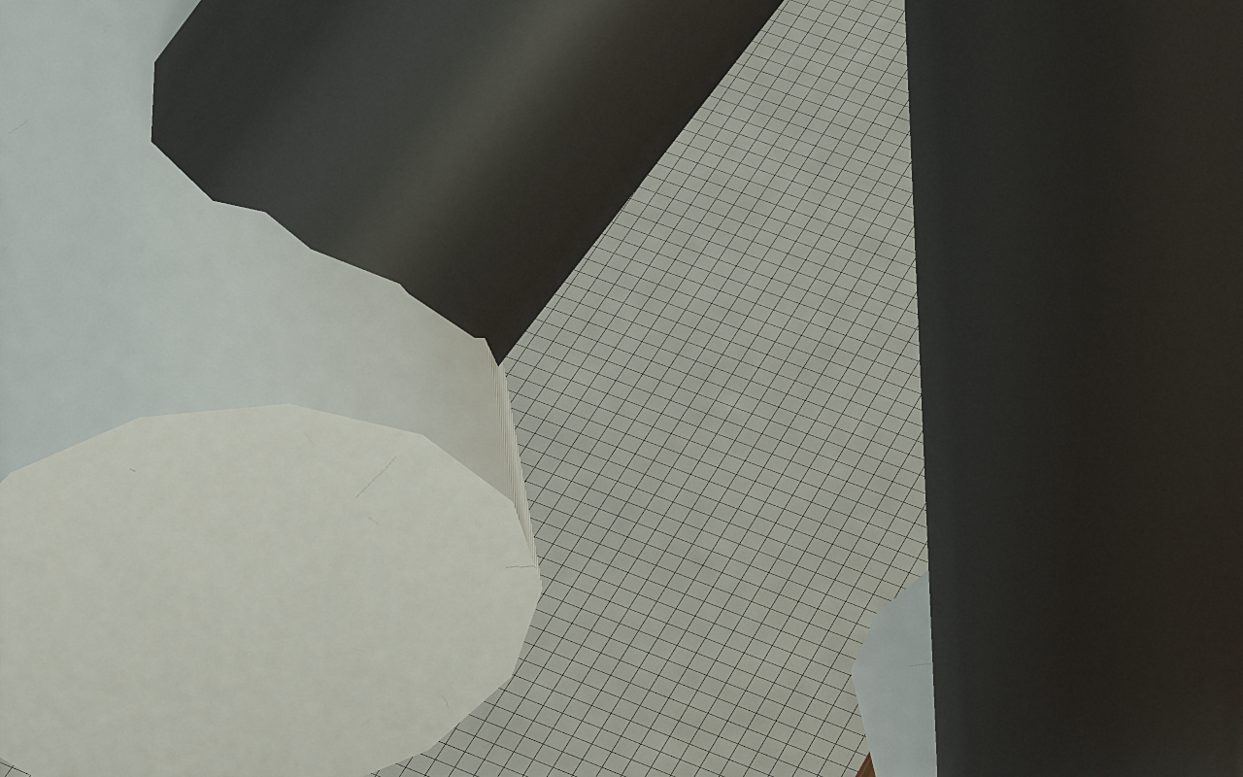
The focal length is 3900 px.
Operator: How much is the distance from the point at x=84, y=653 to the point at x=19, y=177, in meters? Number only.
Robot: 0.075
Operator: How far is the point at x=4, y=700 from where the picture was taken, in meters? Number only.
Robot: 0.609
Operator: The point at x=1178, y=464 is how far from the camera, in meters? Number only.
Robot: 0.766
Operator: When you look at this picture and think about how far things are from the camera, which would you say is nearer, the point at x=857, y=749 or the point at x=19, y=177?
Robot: point at x=19, y=177
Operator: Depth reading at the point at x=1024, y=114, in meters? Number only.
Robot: 0.697
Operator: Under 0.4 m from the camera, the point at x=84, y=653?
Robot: no
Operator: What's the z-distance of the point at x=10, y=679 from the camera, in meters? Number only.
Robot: 0.605
